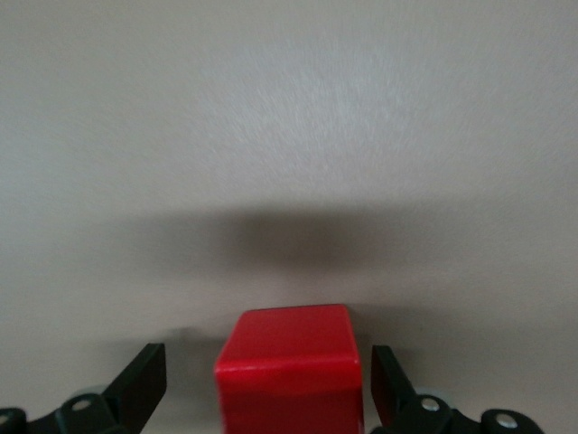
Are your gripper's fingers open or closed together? They are open, with a gap between them.
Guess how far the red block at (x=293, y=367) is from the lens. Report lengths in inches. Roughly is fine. 4 inches
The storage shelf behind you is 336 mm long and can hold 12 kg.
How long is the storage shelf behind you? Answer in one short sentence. The storage shelf is 336 mm long.
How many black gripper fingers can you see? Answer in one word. Two
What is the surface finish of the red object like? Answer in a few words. Smooth, plain and slightly shiny
